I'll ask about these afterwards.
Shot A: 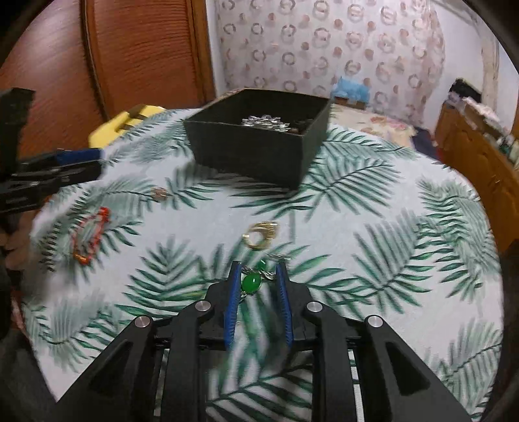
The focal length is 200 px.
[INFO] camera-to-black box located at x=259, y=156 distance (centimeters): 17
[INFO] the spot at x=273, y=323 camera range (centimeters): 11
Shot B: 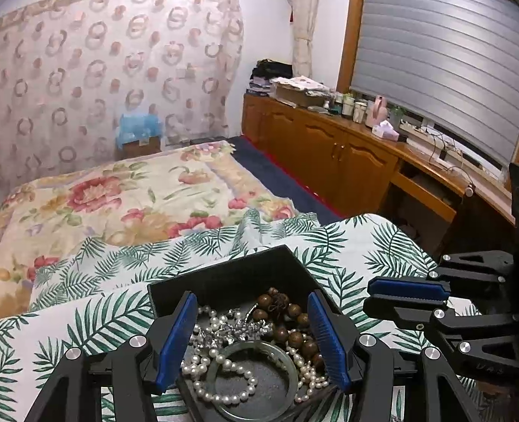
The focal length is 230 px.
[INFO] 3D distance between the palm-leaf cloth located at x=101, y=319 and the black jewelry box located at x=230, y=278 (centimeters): 14
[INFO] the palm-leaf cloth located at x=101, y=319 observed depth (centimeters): 17
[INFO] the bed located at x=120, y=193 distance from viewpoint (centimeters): 85
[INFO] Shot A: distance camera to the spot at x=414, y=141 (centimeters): 82
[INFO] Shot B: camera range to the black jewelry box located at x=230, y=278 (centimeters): 19
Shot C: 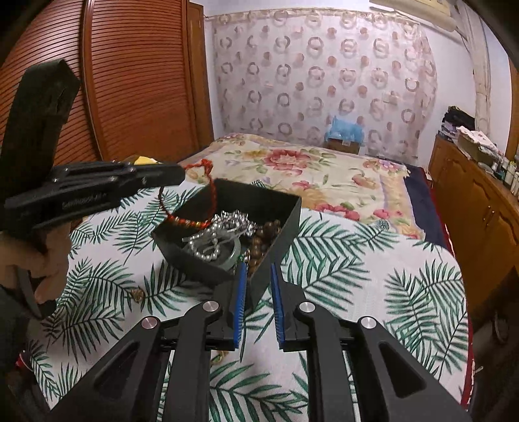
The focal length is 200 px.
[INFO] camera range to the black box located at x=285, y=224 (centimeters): 20
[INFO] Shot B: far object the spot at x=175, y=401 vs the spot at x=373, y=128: spot at x=373, y=128
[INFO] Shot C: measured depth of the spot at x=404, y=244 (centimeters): 23
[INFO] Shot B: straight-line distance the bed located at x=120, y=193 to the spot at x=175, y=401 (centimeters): 91
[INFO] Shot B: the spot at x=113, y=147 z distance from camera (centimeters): 159
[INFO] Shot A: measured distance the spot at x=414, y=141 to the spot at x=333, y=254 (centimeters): 118
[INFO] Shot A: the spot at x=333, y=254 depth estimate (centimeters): 14
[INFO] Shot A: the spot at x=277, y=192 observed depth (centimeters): 18
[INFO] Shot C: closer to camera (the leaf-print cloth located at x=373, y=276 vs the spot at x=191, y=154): leaf-print cloth located at x=373, y=276
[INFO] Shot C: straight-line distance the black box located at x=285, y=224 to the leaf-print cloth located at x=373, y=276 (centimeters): 12
